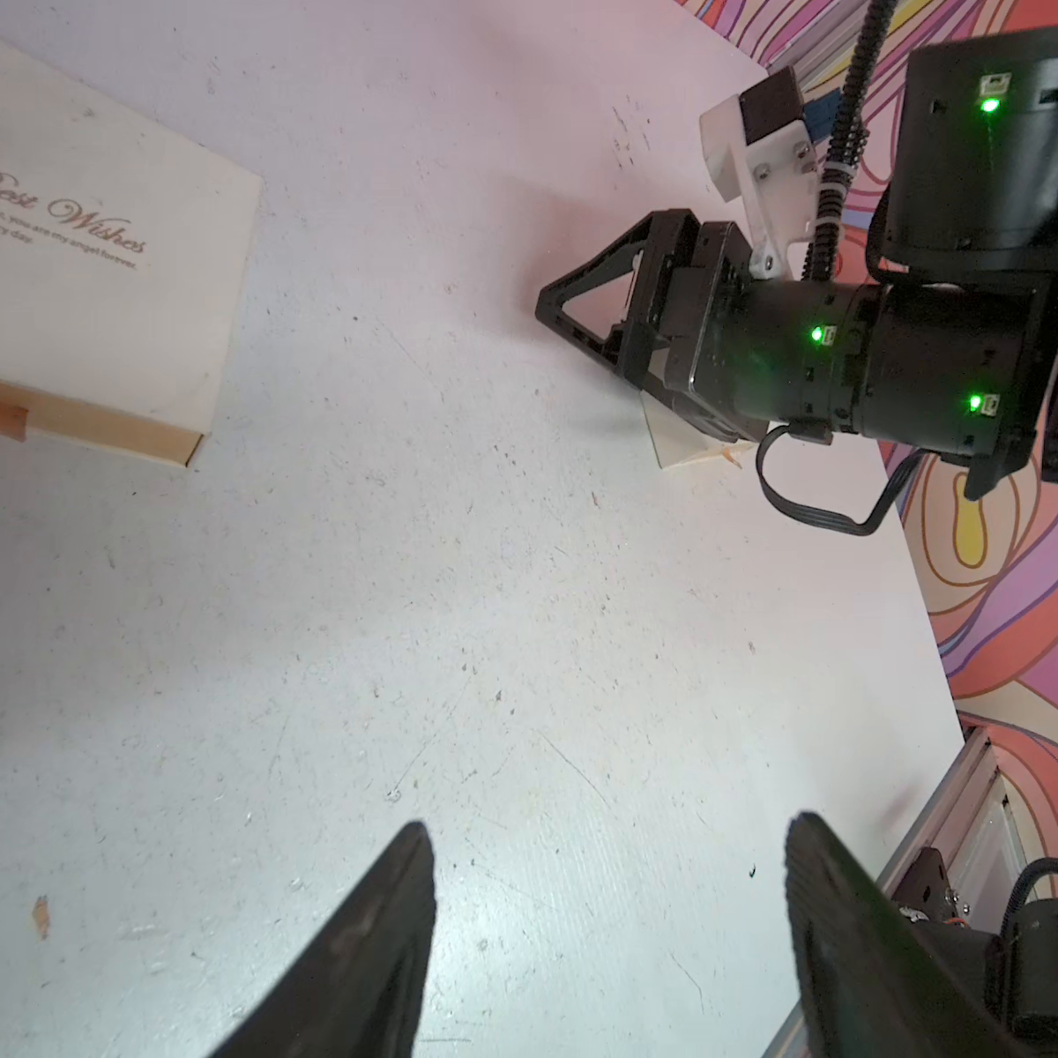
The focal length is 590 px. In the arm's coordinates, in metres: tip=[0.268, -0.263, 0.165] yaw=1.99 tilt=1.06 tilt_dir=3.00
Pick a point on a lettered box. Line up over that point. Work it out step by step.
Lettered box: pixel (1, 230)
Going straight down, the gripper lands at: (294, 806)
Gap right in the picture ≈ -0.106 m
Gap up in the picture ≈ 0.134 m
Picture right, in the arm's axes = (cos(yaw), sin(yaw)) = (cos(1.99), sin(1.99)) = (-0.407, 0.913)
Picture up, in the arm's axes = (-sin(yaw), cos(yaw)) = (-0.913, -0.407)
Move = gap right * picture right + gap up * picture up = -0.106 * (-0.407, 0.913) + 0.134 * (-0.913, -0.407) = (-0.079, -0.151) m
New position = tip + move = (0.268, -0.263) + (-0.079, -0.151) = (0.189, -0.414) m
Length of the move = sqrt((-0.079)^2 + (-0.151)^2) = 0.170 m
Lined up to begin with (within 0.02 m)? 0.170 >= 0.02, so no
